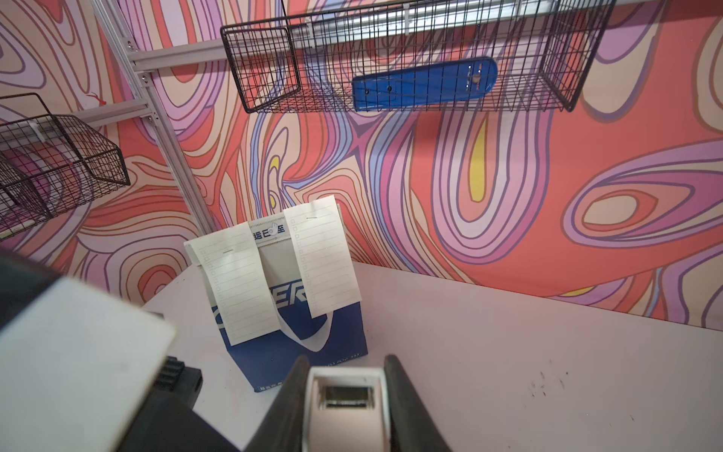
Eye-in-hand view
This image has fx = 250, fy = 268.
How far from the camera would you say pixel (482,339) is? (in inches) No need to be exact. It's roughly 18 inches from the lens.
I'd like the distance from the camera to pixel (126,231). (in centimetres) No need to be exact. Its depth is about 62 centimetres.
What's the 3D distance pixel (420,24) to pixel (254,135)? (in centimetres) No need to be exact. Somewhere around 41 centimetres.
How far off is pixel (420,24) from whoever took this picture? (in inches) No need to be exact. The camera is 13 inches from pixel (420,24).
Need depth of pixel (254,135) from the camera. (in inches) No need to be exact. Maybe 23 inches.
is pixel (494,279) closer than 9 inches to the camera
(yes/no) No.
